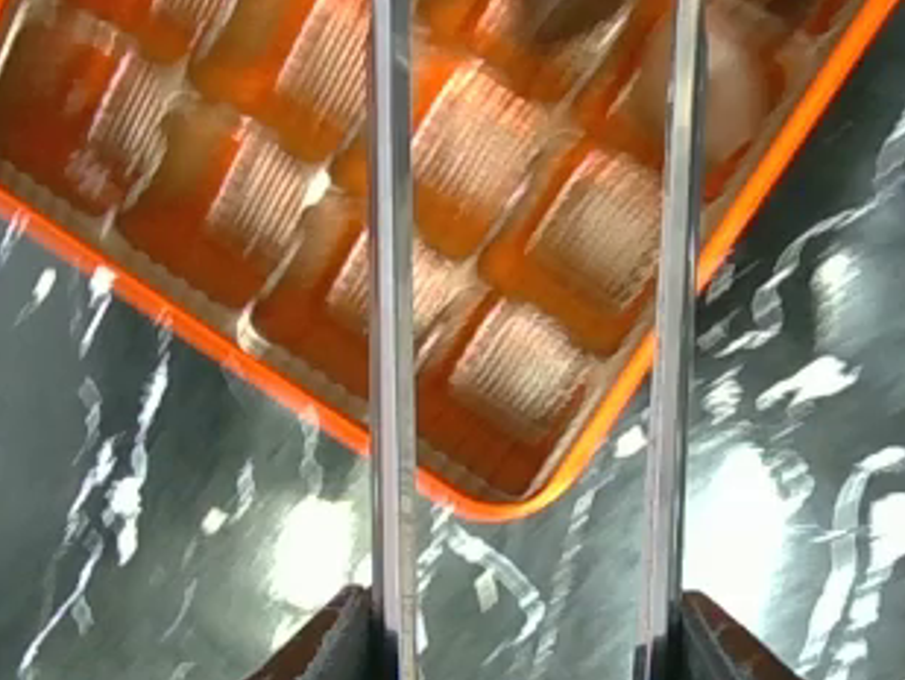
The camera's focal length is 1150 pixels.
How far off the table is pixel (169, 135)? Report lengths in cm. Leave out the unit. 1.6
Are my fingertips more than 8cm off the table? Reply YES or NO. YES.
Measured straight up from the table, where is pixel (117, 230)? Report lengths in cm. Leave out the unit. 4.6
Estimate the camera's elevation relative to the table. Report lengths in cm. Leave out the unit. 32.3
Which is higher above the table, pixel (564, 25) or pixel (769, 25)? pixel (769, 25)
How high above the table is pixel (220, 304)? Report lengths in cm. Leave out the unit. 4.9
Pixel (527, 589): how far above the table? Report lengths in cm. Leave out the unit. 0.0
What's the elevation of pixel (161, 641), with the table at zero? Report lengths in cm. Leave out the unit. 0.0
